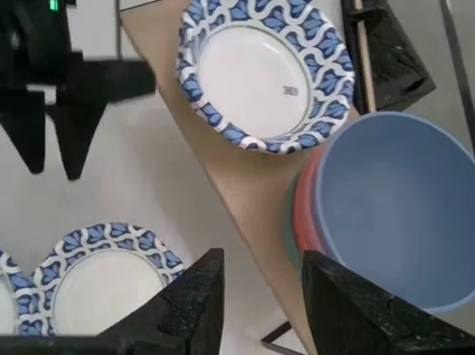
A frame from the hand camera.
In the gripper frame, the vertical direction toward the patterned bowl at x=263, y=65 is up.
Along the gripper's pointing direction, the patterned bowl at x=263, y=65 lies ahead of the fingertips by 32 centimetres.
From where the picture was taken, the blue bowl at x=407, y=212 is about 31 centimetres away.
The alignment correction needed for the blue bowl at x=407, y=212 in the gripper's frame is 14 centimetres to the right and 6 centimetres down.
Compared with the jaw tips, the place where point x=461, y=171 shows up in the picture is higher.
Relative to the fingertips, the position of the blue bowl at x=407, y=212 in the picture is higher.
